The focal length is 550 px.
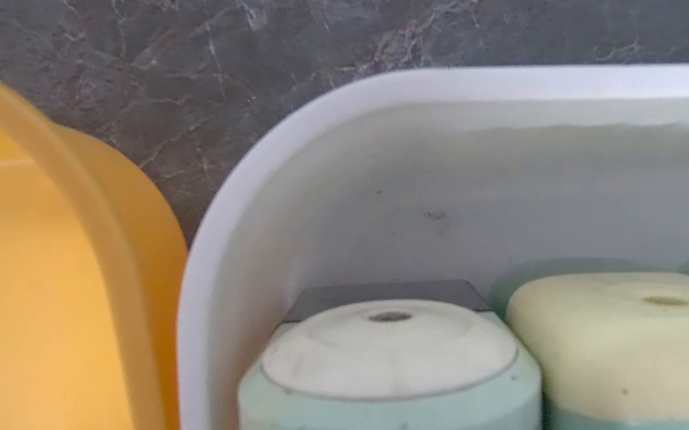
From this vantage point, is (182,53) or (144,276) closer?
(144,276)

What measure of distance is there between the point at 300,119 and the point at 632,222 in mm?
113

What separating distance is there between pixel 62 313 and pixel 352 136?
0.365 feet

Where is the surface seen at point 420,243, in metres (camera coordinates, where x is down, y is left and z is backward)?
(0.008, -0.024, -0.164)

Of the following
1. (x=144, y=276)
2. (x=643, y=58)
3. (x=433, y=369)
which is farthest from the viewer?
(x=643, y=58)

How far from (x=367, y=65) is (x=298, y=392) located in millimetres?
105

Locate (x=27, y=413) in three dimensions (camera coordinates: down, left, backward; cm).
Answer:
(5.6, 9.2, -17.2)

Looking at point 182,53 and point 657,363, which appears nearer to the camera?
point 657,363

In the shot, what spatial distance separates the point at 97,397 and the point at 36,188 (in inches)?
2.32

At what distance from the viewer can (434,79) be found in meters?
0.100

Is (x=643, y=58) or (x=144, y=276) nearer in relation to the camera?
(x=144, y=276)

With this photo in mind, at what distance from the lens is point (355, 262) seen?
0.165 meters

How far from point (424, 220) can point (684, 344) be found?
0.285ft

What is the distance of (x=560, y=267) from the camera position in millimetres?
161

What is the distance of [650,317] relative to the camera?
0.092 meters

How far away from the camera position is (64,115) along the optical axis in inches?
6.75

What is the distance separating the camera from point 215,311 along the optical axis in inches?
4.25

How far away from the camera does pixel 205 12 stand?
0.167 meters

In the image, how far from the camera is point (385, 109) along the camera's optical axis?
3.98 inches

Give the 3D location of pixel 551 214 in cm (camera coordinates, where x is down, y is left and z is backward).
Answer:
(0.0, -6.4, -16.0)

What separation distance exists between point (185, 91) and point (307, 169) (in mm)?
75

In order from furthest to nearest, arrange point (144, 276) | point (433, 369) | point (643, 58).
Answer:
point (643, 58) > point (144, 276) > point (433, 369)

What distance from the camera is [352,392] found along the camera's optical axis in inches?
3.23
